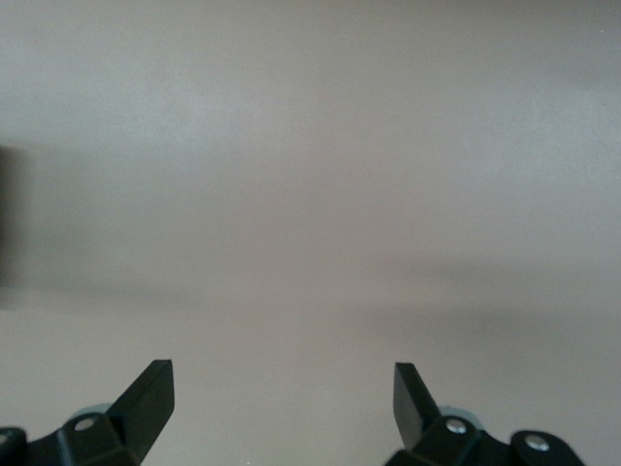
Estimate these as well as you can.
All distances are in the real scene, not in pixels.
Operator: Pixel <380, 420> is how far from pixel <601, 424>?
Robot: Around 33.7 cm, point to point.
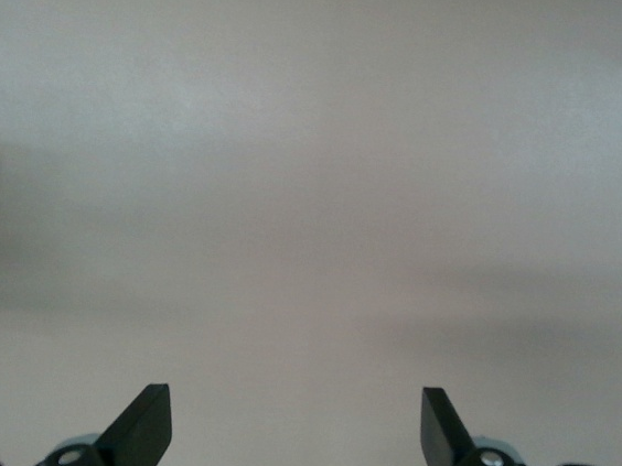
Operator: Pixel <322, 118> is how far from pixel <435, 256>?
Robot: Around 22.1 cm, point to point.
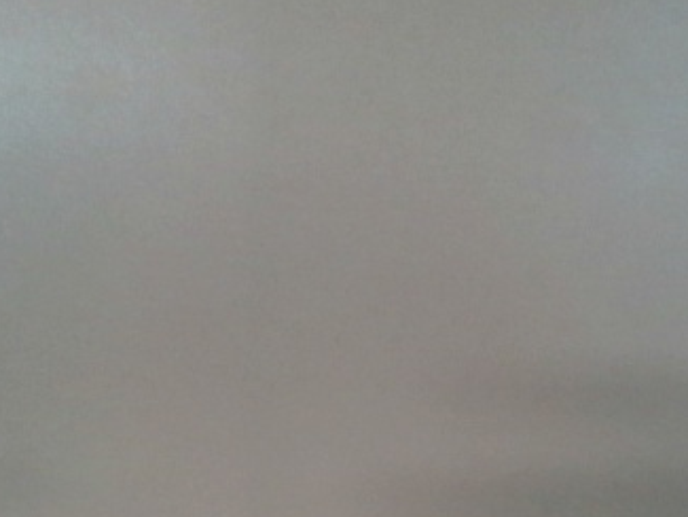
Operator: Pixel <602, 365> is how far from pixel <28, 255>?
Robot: Around 38.3 cm, point to point.
